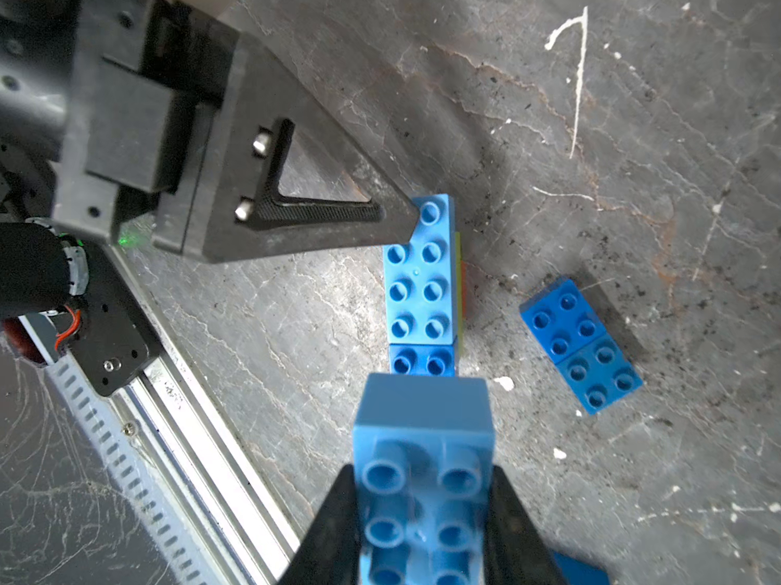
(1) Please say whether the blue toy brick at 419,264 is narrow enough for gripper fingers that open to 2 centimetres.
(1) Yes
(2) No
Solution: 2
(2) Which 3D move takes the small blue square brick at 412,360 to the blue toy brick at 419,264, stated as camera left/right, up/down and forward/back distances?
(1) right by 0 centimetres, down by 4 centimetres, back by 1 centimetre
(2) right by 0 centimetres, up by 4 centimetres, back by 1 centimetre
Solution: 2
